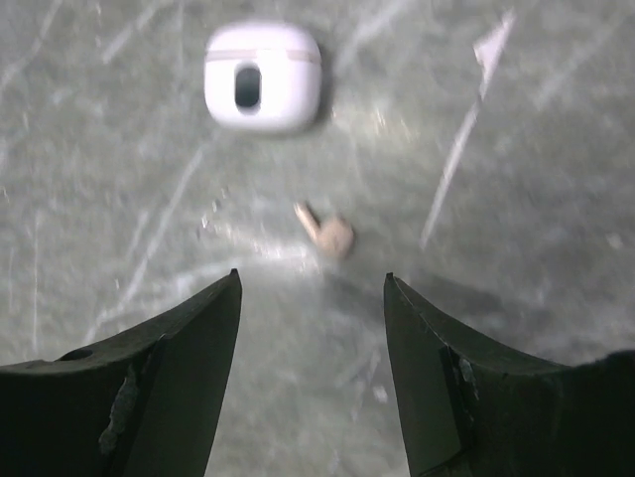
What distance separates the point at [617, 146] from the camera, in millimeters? Around 147 millimeters.
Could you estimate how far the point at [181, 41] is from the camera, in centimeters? It's about 20 centimeters away.
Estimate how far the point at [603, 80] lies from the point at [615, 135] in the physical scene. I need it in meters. Roughly 0.02 meters.
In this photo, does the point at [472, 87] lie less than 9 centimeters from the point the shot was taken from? no
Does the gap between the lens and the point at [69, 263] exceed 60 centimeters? no
